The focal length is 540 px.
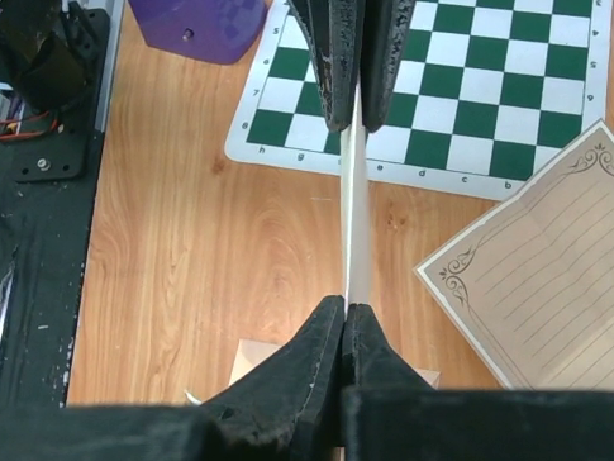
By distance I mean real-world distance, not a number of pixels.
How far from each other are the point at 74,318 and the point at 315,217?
222mm

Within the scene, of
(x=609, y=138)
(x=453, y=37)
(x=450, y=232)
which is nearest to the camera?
(x=609, y=138)

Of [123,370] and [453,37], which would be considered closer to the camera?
[123,370]

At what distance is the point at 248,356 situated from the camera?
1.435ft

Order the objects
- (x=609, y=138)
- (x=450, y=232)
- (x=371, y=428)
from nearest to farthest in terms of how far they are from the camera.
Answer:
(x=371, y=428)
(x=609, y=138)
(x=450, y=232)

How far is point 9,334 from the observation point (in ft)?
1.595

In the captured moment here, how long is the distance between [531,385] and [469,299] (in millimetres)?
80

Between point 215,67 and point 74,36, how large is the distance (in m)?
0.146

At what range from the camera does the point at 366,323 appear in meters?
0.124

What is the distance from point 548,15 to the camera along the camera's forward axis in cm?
50.9

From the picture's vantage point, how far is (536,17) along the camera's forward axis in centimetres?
51.1

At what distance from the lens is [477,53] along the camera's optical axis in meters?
0.507

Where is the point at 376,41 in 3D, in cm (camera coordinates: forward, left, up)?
(14.6, -1.9, 5.1)

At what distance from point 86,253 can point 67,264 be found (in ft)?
0.058

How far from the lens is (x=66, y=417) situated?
35 millimetres

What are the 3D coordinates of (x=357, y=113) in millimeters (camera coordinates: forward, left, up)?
(154, -15, 33)

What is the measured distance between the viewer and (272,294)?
457 millimetres

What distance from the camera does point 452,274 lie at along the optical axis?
0.391 m

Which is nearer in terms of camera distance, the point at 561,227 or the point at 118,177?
the point at 561,227

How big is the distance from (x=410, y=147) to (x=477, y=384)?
0.697 feet

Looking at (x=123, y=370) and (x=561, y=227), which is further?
(x=123, y=370)

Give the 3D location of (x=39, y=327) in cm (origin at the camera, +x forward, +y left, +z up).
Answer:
(48.4, 22.5, -8.3)

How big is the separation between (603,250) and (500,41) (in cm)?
23.2
